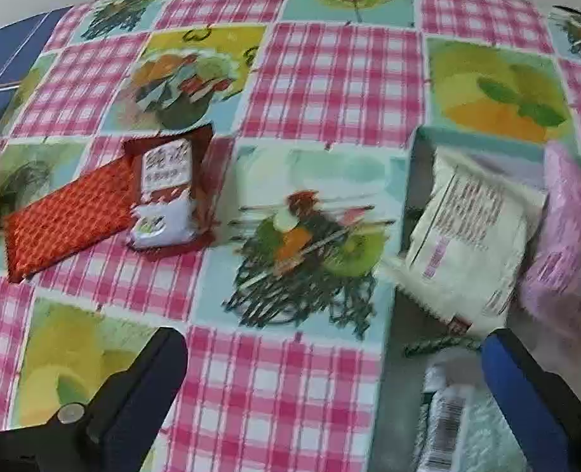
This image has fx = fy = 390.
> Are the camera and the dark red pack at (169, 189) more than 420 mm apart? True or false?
false
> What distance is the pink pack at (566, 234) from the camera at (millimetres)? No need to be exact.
Depth: 156 mm.
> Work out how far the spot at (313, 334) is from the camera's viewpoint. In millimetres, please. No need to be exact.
Somewhere near 195 mm.
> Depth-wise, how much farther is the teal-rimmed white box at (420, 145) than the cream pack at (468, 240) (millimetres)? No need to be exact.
49 mm behind.
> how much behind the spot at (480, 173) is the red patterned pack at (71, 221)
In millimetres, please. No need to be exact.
It's 60 mm farther away.
